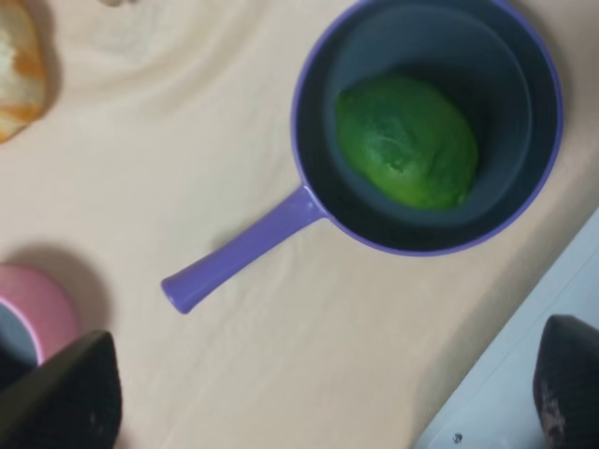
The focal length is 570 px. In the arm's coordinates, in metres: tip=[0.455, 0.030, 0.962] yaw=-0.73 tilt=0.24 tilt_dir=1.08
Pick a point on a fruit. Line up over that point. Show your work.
Fruit: at (404, 136)
Going straight down, the gripper lands at: (329, 221)
Error right in the image ~ 0.037 m
Error up in the image ~ 0.047 m
Image right, in the arm's axes = (cos(yaw), sin(yaw)) = (cos(-0.73), sin(-0.73)) = (0.745, -0.667)
Image up, in the arm's axes = (-sin(yaw), cos(yaw)) = (0.667, 0.745)
Move = error right * image right + error up * image up = 0.037 * (0.745, -0.667) + 0.047 * (0.667, 0.745) = (0.059, 0.010) m
Goal = tip + move = (0.455, 0.030) + (0.059, 0.010) = (0.514, 0.040) m
Length of the move = sqrt(0.059**2 + 0.010**2) = 0.060 m
Lined up before moving (within 0.02 m)? 0.060 >= 0.02, so no
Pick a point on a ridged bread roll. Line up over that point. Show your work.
Ridged bread roll: at (21, 65)
Going straight down, the gripper lands at: (329, 221)
Error right in the image ~ -0.172 m
Error up in the image ~ 0.087 m
Image right, in the arm's axes = (cos(yaw), sin(yaw)) = (cos(-0.73), sin(-0.73)) = (0.745, -0.667)
Image up, in the arm's axes = (-sin(yaw), cos(yaw)) = (0.667, 0.745)
Move = error right * image right + error up * image up = -0.172 * (0.745, -0.667) + 0.087 * (0.667, 0.745) = (-0.070, 0.180) m
Goal = tip + move = (0.455, 0.030) + (-0.070, 0.180) = (0.385, 0.210) m
Length of the move = sqrt((-0.070)**2 + 0.180**2) = 0.193 m
Lined up before moving (within 0.02 m)? 0.193 >= 0.02, so no
